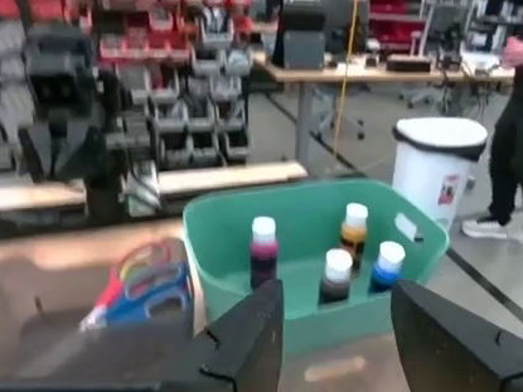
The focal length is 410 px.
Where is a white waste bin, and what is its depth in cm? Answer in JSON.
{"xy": [441, 141], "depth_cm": 184.5}
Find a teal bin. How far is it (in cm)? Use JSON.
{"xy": [304, 206], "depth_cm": 53.6}
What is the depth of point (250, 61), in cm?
209.8
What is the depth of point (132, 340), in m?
0.39
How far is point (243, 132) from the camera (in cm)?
230.5
